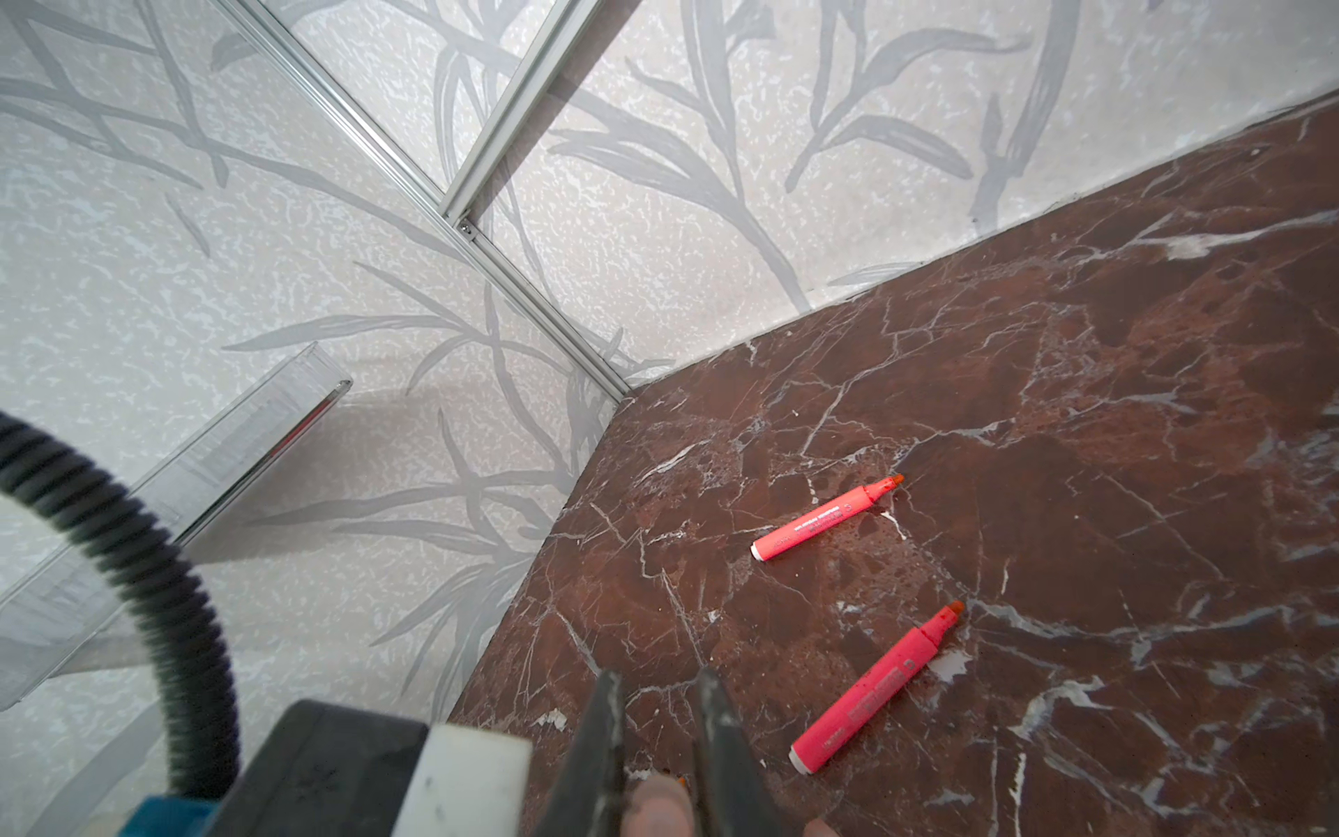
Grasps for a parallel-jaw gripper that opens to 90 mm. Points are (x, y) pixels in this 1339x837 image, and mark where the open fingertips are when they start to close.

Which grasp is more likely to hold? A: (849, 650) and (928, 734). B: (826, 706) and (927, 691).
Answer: A

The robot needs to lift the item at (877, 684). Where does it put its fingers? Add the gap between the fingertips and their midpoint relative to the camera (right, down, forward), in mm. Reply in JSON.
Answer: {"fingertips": [[861, 664], [905, 718]], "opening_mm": 35, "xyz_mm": [127, 138, 260]}

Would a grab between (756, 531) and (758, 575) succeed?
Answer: No

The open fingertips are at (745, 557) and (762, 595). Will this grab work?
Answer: No

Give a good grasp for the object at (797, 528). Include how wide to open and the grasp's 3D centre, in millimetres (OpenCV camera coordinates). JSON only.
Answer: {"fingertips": [[822, 495], [838, 551]], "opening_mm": 53, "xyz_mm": [134, 70, 355]}

